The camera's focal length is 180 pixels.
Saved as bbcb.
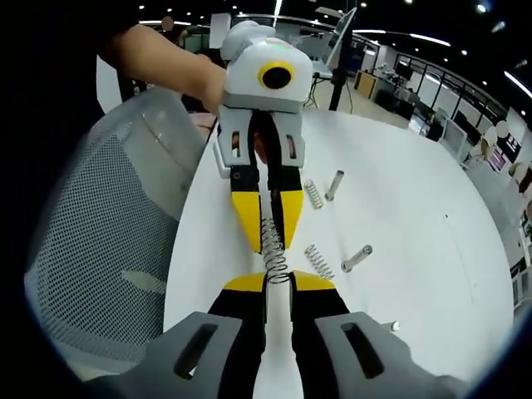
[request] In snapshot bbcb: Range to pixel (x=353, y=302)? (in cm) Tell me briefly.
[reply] The depth of pixel (x=353, y=302) is 17.6 cm.
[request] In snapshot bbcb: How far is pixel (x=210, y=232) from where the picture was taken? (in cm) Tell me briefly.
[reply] Relative to the camera, pixel (x=210, y=232) sits at a depth of 22.6 cm.
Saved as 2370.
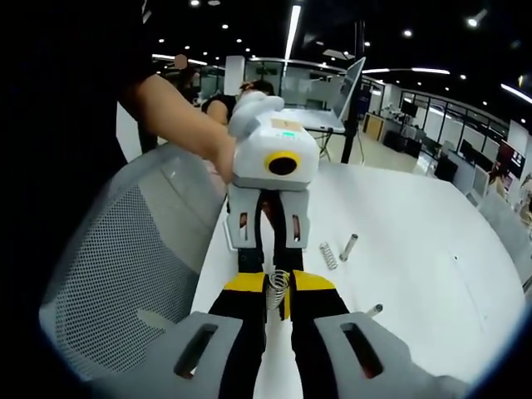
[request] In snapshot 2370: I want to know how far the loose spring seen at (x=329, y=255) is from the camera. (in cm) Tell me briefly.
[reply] The depth of the loose spring seen at (x=329, y=255) is 28.3 cm.
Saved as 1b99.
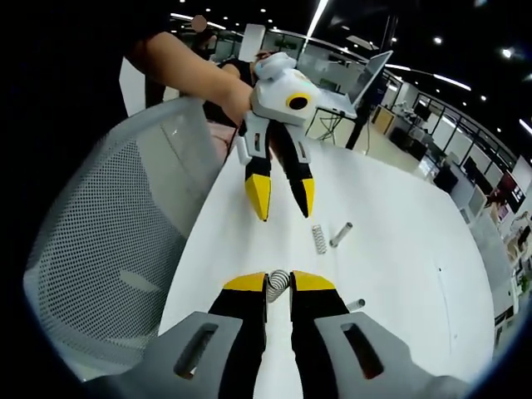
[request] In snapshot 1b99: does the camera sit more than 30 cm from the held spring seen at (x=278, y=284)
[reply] no
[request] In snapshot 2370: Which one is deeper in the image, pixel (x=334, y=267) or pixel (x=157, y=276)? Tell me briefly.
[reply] Comparing pixel (x=157, y=276) with pixel (x=334, y=267), the object at greater depth is pixel (x=334, y=267).
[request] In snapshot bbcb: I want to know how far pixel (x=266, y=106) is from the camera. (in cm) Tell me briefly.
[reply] From the lens, pixel (x=266, y=106) is about 14.6 cm away.
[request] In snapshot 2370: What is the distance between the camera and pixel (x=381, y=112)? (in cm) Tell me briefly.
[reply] Pixel (x=381, y=112) appears at a camera distance of 447.7 cm.
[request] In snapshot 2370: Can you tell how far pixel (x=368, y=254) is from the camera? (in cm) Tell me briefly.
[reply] Relative to the camera, pixel (x=368, y=254) sits at a depth of 28.8 cm.
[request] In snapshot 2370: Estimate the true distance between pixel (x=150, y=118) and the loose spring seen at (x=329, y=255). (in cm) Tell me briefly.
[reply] The 3D distance between pixel (x=150, y=118) and the loose spring seen at (x=329, y=255) comes to 37.7 cm.
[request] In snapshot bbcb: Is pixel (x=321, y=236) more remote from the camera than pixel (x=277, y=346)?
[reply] yes
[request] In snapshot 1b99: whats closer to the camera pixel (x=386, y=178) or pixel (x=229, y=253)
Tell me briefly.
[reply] Of pixel (x=386, y=178) and pixel (x=229, y=253), nearest the camera position is pixel (x=229, y=253).
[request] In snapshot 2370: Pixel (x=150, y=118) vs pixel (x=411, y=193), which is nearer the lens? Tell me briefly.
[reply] Pixel (x=150, y=118) and pixel (x=411, y=193) differ in depth, and the closer of them is pixel (x=150, y=118).
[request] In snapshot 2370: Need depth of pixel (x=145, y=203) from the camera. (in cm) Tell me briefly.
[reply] The range from the camera to pixel (x=145, y=203) is 20.1 cm.
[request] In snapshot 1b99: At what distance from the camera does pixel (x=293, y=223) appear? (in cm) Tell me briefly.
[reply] Along the camera's viewing axis, pixel (x=293, y=223) is 30.8 cm out.
